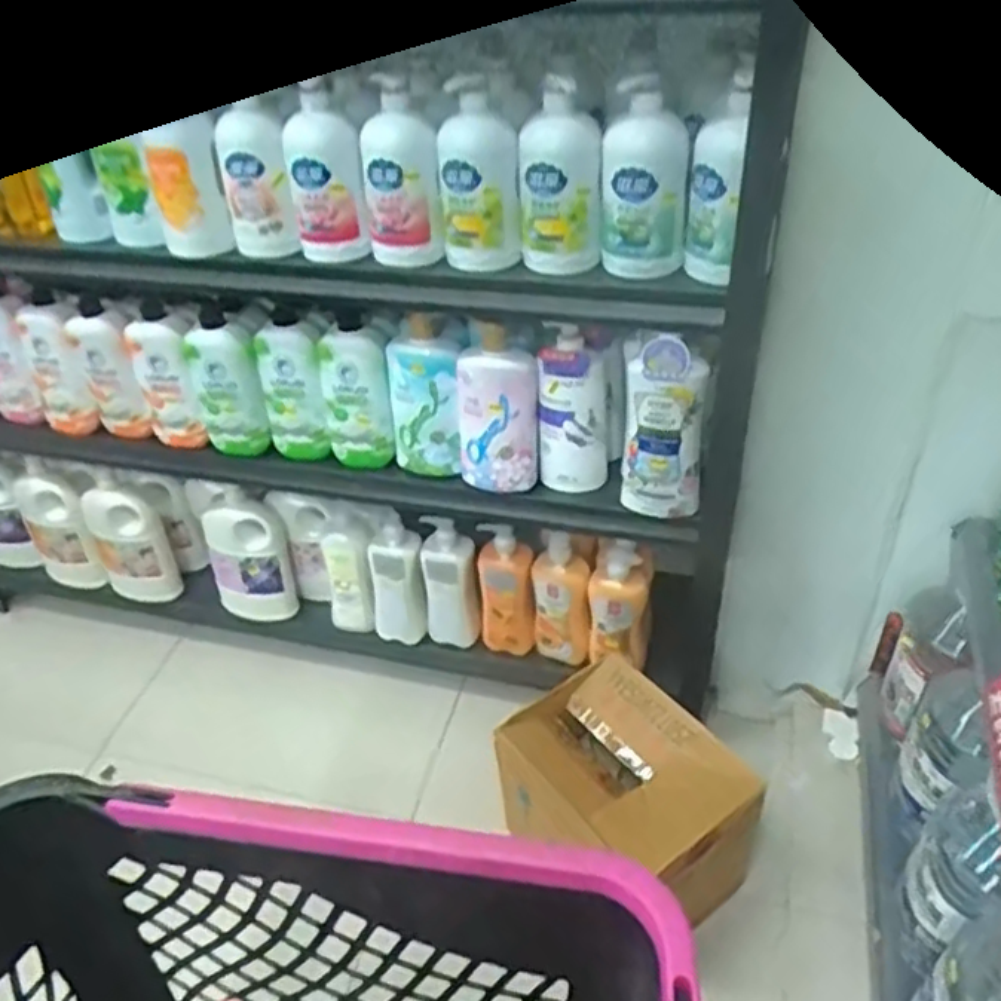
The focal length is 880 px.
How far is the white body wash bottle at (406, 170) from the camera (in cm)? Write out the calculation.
Endpoints: (393, 73), (407, 268)
Real size ≈ 23.8 cm
Size in the image = √((407 - 393)² + (268 - 73)²) = 196 px
Depth = focal length × real size / size in the image = 880 × 23.8 / 196 = 106.9 cm
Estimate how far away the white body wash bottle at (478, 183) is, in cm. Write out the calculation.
Endpoints: (474, 72), (480, 272)
Real size ≈ 24.2 cm
Size in the image = √((480 - 474)² + (272 - 72)²) = 200 px
Depth = focal length × real size / size in the image = 880 × 24.2 / 200 = 106.5 cm
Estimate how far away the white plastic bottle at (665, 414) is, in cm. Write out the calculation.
Endpoints: (669, 334), (662, 519)
Real size ≈ 24.8 cm
Size in the image = √((669 - 662)² + (519 - 334)²) = 185 px
Depth = focal length × real size / size in the image = 880 × 24.8 / 185 = 118.0 cm
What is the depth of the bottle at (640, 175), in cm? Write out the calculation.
Endpoints: (646, 72), (646, 279)
Real size ≈ 23.9 cm
Size in the image = 279 - 72 = 207 px
Depth = focal length × real size / size in the image = 880 × 23.9 / 207 = 101.6 cm
